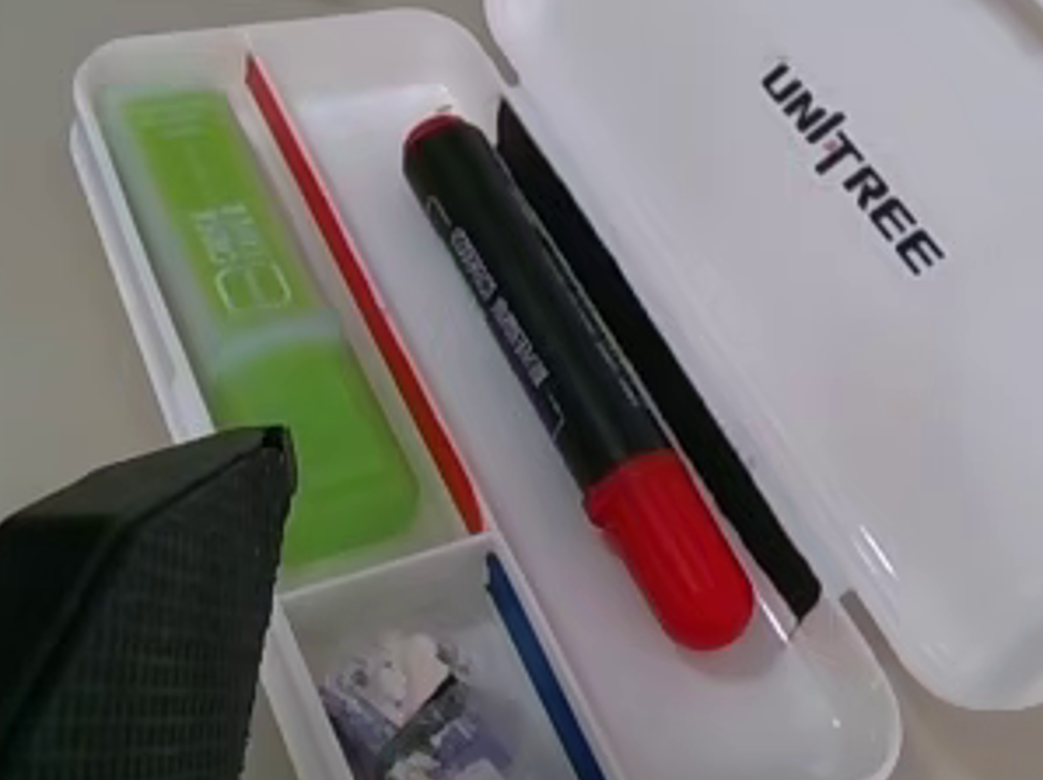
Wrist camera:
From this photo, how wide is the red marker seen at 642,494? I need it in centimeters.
1.8 cm.
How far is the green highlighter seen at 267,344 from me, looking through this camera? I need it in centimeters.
25.5 cm.
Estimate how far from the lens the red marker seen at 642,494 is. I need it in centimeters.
24.6 cm.
